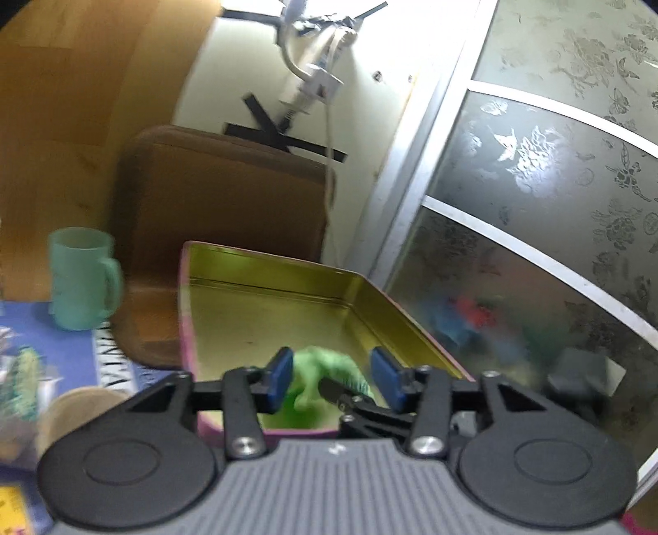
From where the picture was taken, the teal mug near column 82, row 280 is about 23.0 centimetres away.
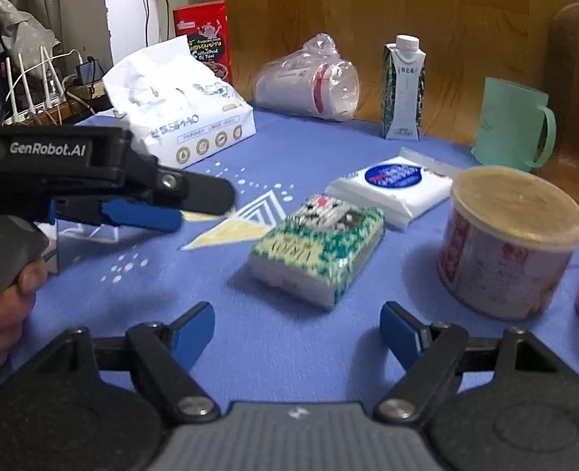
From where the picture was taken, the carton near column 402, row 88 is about 36.0 centimetres away.
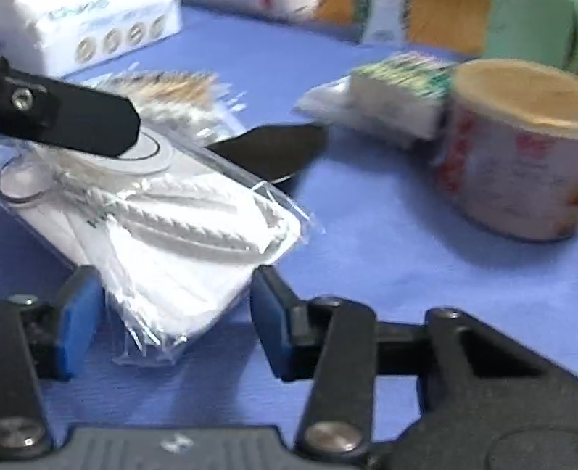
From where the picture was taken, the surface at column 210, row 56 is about 39.0 centimetres away.
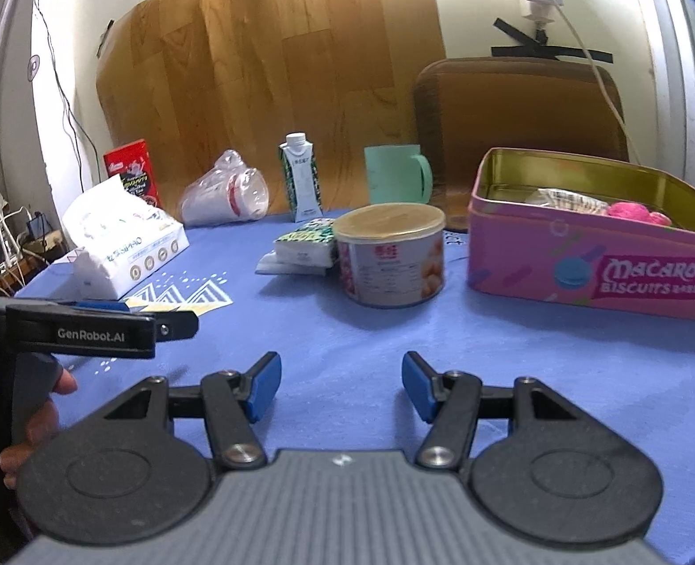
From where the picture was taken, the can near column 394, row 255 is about 21.1 centimetres away.
